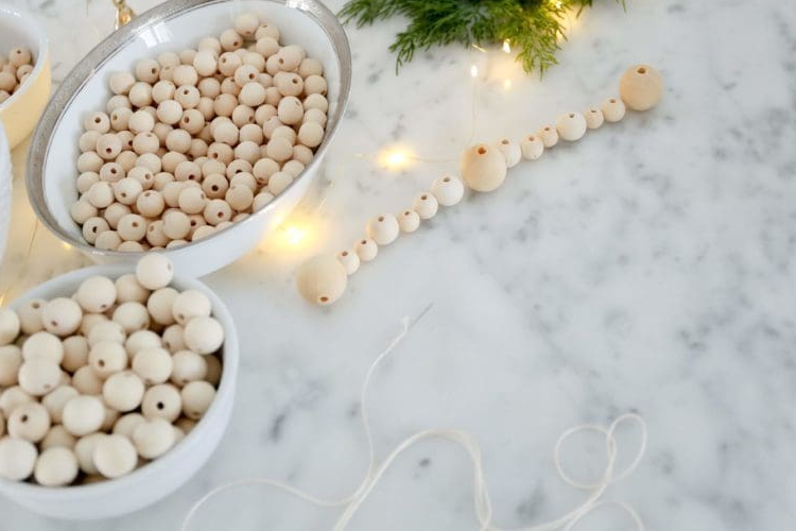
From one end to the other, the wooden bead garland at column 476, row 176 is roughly 20.2 centimetres.
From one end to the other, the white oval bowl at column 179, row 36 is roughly 17.6 centimetres.
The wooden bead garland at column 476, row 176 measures 1.8 centimetres across.
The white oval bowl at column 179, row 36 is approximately 12.3 centimetres in width.
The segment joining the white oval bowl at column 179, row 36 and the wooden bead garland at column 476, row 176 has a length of 17.5 centimetres.
